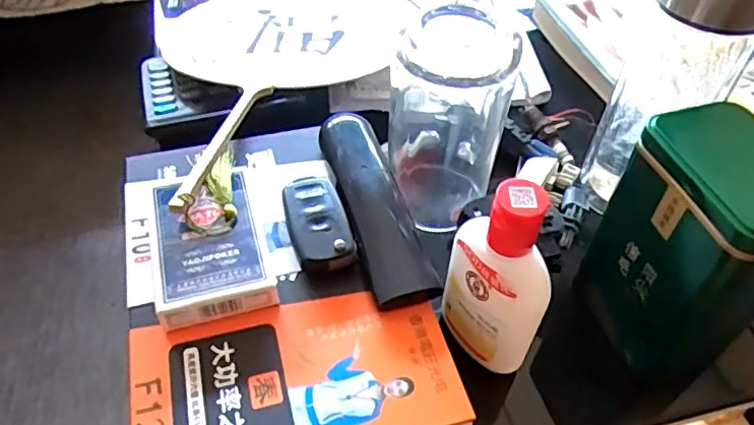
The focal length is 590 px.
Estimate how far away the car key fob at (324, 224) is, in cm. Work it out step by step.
Opposite edges: (303, 177), (333, 270)
True size ≈ 5.6 cm
Apparent size = sqrt((333 - 303)^2 + (270 - 177)^2) = 98 px
Depth = focal length * true size / apparent size = 590 * 5.6 / 98 = 33.7 cm
